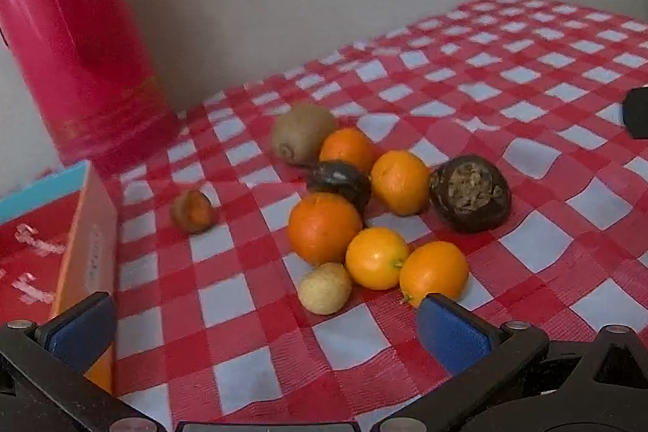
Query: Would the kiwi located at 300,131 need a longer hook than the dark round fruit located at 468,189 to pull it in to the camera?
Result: Yes
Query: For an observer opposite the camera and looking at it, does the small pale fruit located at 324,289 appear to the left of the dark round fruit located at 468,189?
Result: No
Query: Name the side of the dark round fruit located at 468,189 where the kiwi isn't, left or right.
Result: Right
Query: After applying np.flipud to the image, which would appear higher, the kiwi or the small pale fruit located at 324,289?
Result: The small pale fruit
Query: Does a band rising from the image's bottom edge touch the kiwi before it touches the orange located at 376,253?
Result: No
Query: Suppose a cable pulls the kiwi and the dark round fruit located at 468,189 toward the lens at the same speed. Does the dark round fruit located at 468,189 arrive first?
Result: Yes
